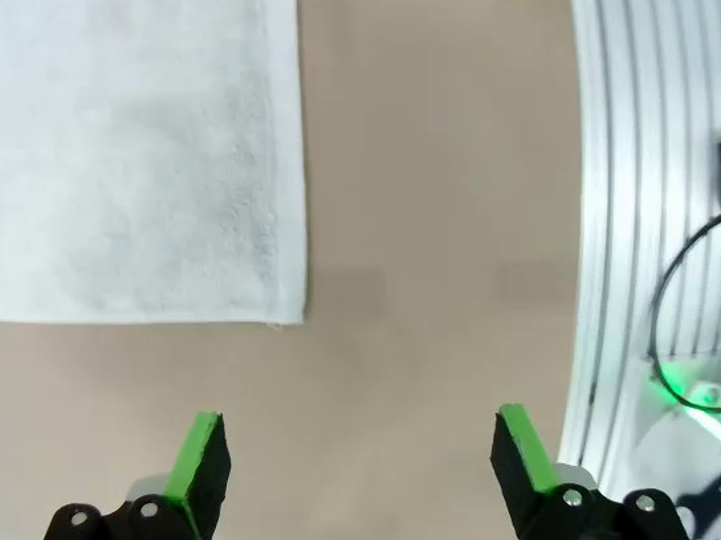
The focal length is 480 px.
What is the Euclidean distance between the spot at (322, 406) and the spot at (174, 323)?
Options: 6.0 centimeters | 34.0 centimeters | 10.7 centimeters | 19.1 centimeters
10.7 centimeters
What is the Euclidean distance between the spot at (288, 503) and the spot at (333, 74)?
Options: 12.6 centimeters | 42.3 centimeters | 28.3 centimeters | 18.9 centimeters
28.3 centimeters
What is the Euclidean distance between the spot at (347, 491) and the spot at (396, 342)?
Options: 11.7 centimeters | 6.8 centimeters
11.7 centimeters
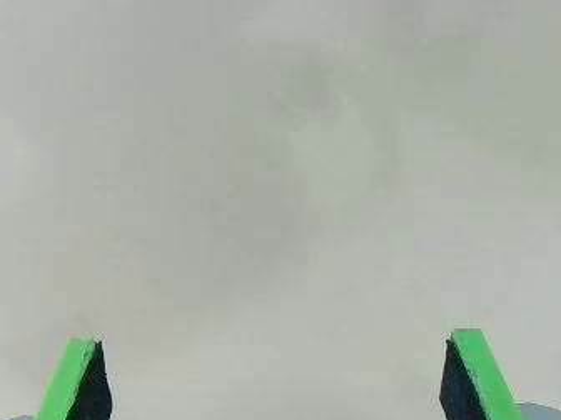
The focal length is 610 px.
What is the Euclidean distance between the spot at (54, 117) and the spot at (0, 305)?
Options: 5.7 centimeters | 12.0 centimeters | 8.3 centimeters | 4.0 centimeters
12.0 centimeters
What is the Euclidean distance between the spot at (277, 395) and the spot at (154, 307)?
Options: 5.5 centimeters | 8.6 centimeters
8.6 centimeters
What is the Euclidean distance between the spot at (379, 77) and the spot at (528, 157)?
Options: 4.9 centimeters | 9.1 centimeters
9.1 centimeters
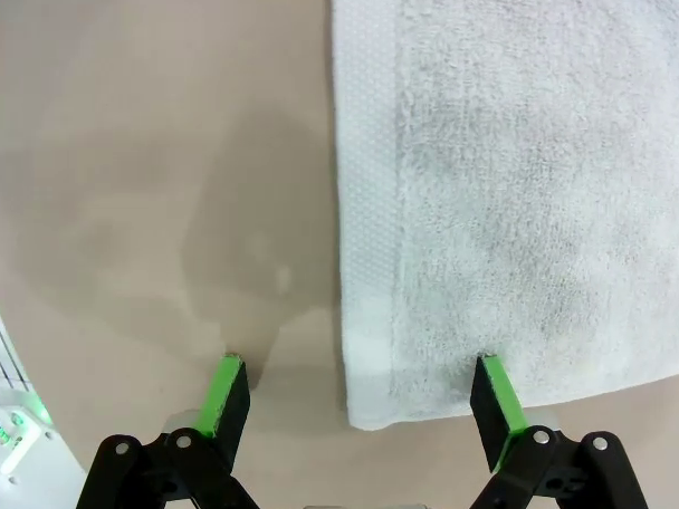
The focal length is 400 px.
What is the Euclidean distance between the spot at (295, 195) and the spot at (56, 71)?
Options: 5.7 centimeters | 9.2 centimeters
9.2 centimeters
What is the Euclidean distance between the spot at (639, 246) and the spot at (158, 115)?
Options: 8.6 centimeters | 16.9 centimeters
16.9 centimeters
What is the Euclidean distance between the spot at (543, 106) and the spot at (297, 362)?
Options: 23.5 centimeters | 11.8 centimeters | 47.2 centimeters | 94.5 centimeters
11.8 centimeters
